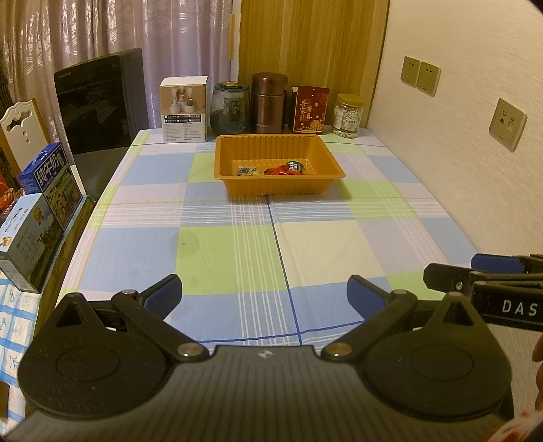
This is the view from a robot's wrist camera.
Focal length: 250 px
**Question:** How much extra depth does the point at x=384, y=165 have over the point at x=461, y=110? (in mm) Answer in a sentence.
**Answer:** The depth gap between the point at x=461, y=110 and the farther point at x=384, y=165 is 247 mm.

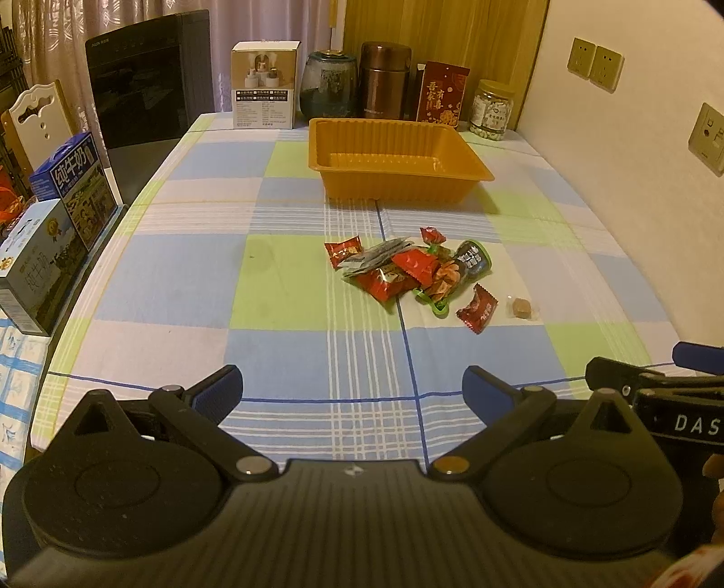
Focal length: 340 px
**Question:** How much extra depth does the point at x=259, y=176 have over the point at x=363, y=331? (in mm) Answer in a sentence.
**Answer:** The depth gap between the point at x=363, y=331 and the farther point at x=259, y=176 is 182 mm.

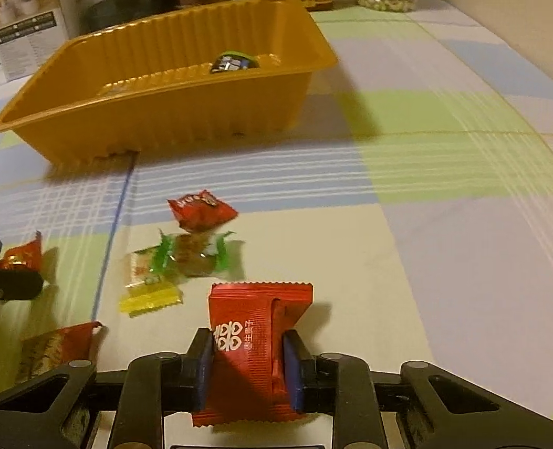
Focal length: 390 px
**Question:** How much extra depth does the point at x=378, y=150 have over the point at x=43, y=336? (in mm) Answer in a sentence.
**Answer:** The depth gap between the point at x=43, y=336 and the farther point at x=378, y=150 is 91 mm.

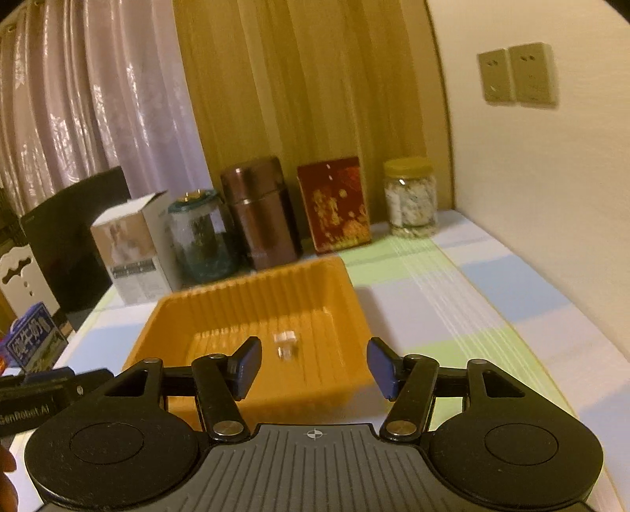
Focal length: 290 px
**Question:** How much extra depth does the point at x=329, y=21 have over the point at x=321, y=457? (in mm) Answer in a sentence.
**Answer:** The depth gap between the point at x=321, y=457 and the farther point at x=329, y=21 is 357 mm.

